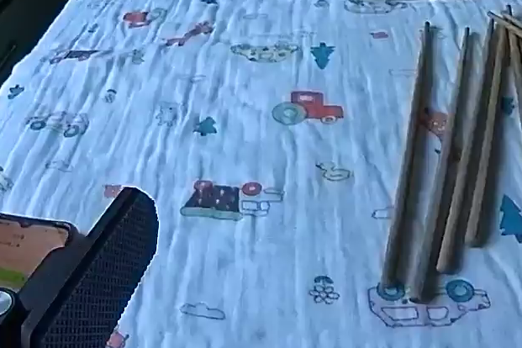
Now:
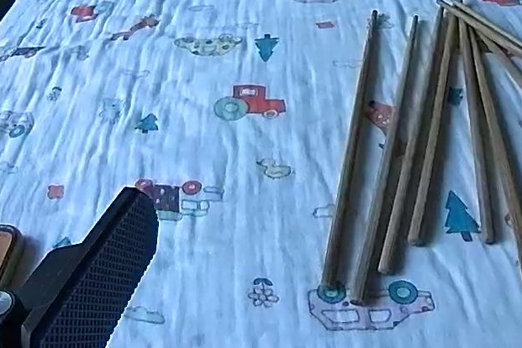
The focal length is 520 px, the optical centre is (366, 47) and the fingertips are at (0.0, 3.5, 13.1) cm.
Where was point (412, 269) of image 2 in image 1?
[468, 268]
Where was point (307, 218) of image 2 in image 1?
[366, 219]
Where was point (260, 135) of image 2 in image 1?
[319, 140]
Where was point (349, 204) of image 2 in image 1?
[407, 207]
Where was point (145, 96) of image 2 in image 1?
[202, 100]
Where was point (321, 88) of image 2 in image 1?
[377, 96]
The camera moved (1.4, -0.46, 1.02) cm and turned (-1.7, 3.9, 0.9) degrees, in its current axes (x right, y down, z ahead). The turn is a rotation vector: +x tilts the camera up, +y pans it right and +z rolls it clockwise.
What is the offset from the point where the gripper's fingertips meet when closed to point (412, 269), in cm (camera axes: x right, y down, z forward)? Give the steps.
Match in image 1: (468, 268)
Lens distortion: too large to triangulate
Estimated depth ≈ 22.9 cm
Right of the camera ≈ 2.1 cm
Down from the camera ≈ 10.5 cm
From the fingertips = (right, down, depth) - fingertips = (2.1, 10.5, 22.9) - (0.0, 3.5, 13.1) = (2.1, 7.0, 9.8) cm
Between the fingers? no
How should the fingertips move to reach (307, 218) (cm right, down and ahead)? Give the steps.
Match in image 1: (366, 219)
Lens distortion: too large to triangulate
Estimated depth ≈ 25.4 cm
Right of the camera ≈ -3.0 cm
Down from the camera ≈ 8.7 cm
From the fingertips = (right, down, depth) - fingertips = (-3.0, 8.7, 25.4) - (0.0, 3.5, 13.1) = (-3.0, 5.2, 12.3) cm
Between the fingers? no
